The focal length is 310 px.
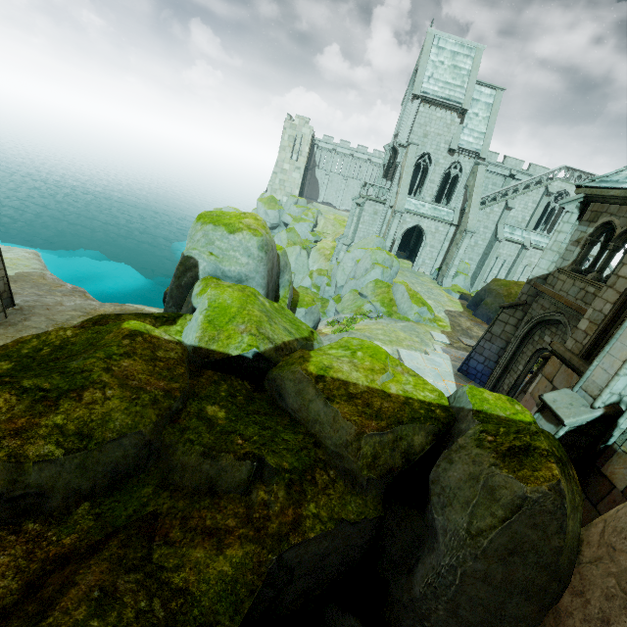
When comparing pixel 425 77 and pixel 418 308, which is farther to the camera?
pixel 425 77

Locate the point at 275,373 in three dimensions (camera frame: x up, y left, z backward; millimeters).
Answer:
(-973, 609, -5062)

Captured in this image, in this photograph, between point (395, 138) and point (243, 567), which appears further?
point (395, 138)

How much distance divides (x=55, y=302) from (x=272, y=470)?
21.7 meters

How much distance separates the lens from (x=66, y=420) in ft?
10.6

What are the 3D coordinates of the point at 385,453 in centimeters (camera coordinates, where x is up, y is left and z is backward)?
(-181, -93, -406)

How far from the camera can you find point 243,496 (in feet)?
11.8

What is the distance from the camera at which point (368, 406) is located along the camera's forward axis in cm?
442

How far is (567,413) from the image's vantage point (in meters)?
6.08

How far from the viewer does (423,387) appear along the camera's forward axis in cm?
511

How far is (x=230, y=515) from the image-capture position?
11.0ft

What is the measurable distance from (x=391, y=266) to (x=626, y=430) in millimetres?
21302

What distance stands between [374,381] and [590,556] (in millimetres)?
3055

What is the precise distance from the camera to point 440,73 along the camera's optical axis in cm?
2892

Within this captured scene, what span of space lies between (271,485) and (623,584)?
140 inches

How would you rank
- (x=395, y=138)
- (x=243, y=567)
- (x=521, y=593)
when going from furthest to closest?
1. (x=395, y=138)
2. (x=521, y=593)
3. (x=243, y=567)

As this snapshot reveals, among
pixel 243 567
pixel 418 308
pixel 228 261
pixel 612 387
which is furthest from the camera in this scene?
pixel 418 308

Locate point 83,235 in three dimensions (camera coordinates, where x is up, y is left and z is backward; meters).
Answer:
(16.33, 48.18, -65.75)

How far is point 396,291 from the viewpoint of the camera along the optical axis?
22406 millimetres

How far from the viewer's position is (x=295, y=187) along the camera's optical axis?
54281 millimetres

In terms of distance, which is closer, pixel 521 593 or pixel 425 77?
pixel 521 593

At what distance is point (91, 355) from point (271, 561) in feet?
10.7

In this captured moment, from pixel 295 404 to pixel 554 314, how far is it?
11107 mm
